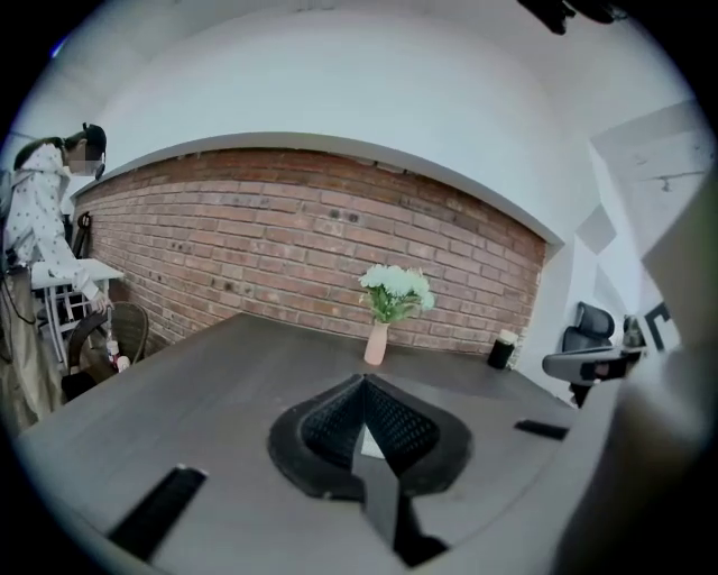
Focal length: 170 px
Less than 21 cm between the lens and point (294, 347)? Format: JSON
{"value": false}
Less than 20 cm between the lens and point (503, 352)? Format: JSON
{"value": false}
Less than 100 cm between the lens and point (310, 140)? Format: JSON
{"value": true}
